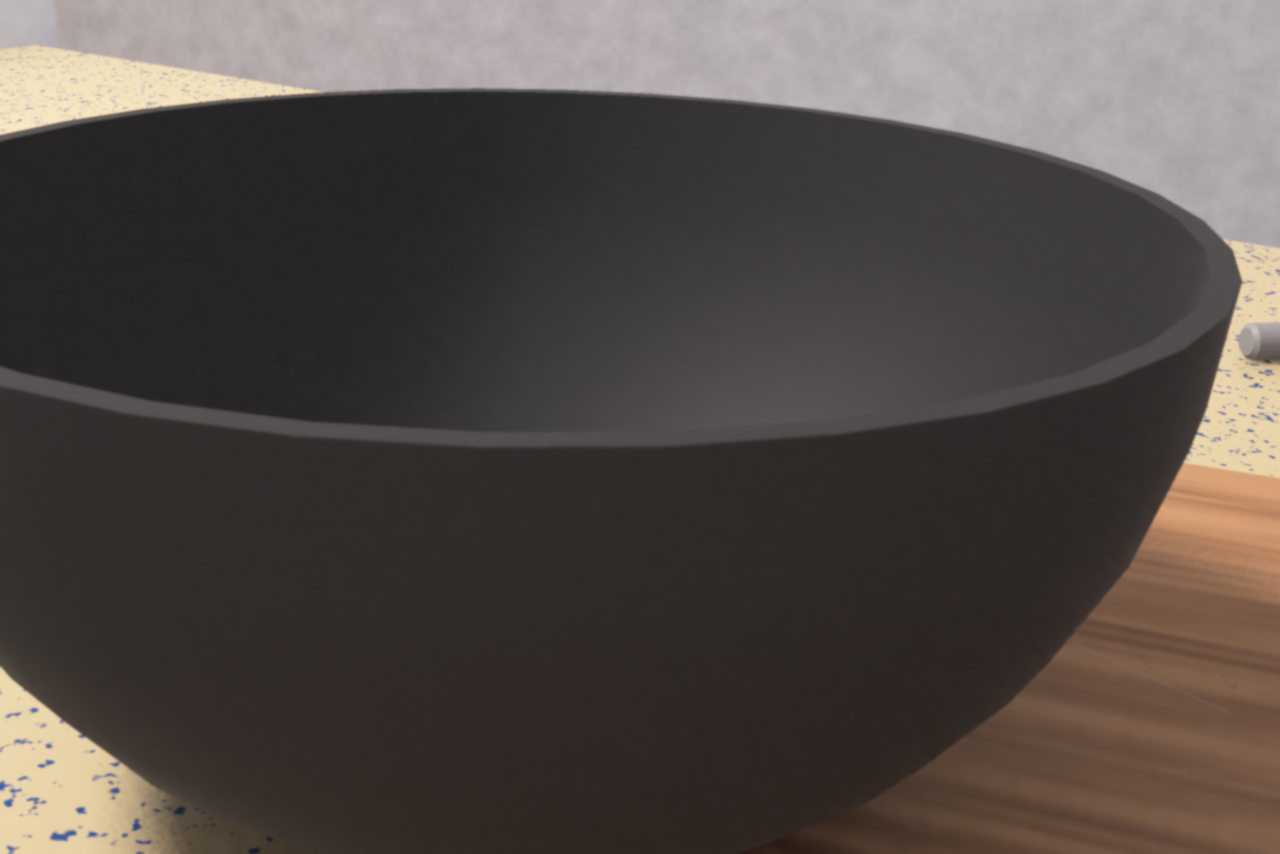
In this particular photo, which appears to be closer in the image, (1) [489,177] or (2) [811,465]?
(2) [811,465]

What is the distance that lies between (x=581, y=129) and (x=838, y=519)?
5.85 inches

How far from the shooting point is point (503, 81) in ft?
12.607

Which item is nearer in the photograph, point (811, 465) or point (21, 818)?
point (811, 465)

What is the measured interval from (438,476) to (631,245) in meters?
0.150

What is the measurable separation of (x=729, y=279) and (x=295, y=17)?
12.704 ft

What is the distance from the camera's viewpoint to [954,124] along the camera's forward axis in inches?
142.23

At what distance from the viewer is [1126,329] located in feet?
0.669

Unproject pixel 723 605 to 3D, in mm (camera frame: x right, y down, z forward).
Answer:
(7, 14, 128)

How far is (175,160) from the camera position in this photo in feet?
0.786

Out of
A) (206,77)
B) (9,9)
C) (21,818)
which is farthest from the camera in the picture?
(9,9)

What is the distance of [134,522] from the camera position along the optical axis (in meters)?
0.128

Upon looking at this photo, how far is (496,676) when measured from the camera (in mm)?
130

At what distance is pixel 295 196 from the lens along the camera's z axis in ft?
0.832

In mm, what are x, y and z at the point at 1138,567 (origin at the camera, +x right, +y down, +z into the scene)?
(80, 23, 265)

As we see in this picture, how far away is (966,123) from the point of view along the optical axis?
3605mm

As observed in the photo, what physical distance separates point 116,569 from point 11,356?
0.094m
